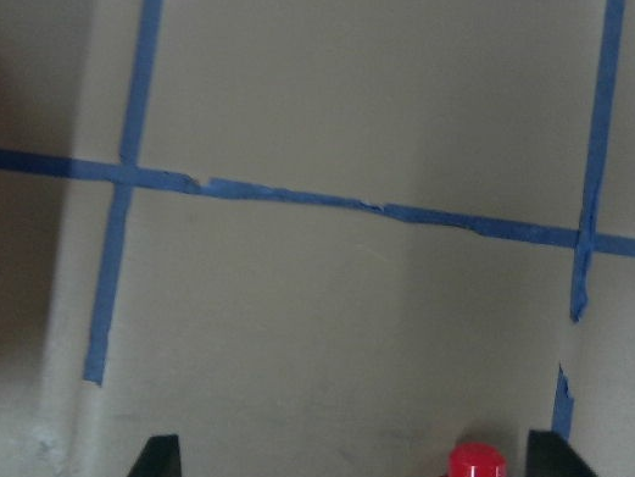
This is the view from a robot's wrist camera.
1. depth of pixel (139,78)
282 mm
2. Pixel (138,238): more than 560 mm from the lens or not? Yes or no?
No
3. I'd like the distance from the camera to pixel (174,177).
282 mm
